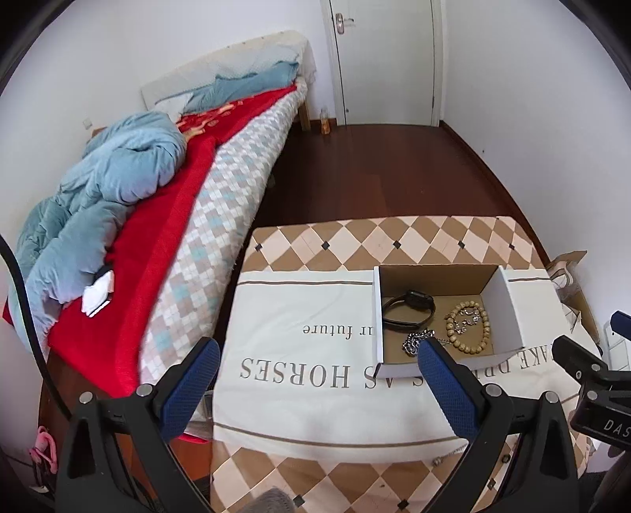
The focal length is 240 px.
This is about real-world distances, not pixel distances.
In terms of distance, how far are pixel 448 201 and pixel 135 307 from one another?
133.6 cm

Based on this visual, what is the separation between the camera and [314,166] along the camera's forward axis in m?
1.44

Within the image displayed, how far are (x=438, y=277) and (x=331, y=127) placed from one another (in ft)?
6.54

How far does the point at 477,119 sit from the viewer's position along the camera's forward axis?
3.679 ft

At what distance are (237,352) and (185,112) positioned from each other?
191.2 cm

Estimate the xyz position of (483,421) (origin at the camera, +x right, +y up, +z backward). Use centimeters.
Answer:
(5.2, -4.8, -5.0)

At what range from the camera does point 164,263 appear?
379mm

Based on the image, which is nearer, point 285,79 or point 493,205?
point 493,205

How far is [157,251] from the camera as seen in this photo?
1.280ft

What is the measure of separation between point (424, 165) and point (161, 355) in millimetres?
1596

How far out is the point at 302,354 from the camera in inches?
11.83

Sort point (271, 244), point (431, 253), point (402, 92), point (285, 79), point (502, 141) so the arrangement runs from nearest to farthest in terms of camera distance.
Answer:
point (431, 253) → point (271, 244) → point (502, 141) → point (285, 79) → point (402, 92)

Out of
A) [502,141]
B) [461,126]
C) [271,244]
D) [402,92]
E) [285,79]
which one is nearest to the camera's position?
[271,244]

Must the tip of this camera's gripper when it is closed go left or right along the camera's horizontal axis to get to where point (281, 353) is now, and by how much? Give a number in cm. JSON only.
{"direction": "left", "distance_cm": 4.8}

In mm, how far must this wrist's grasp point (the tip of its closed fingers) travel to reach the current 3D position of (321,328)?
195

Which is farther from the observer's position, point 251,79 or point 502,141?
point 251,79

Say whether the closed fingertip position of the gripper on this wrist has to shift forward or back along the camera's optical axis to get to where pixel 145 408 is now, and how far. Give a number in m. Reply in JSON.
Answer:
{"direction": "back", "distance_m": 0.078}

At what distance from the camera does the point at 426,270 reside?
283 mm

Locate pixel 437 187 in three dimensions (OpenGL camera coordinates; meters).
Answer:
(0.678, 0.452, -1.192)

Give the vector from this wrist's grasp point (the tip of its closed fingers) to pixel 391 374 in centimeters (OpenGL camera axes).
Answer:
(8.4, -8.6, -11.6)

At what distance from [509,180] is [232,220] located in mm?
1385

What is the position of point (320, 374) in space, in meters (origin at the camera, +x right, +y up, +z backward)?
(0.003, -0.132, -0.281)

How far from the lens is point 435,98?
5.016 ft

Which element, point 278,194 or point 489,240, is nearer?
point 489,240

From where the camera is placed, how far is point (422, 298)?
0.956ft

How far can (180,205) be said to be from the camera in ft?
1.54

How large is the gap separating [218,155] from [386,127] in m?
1.67
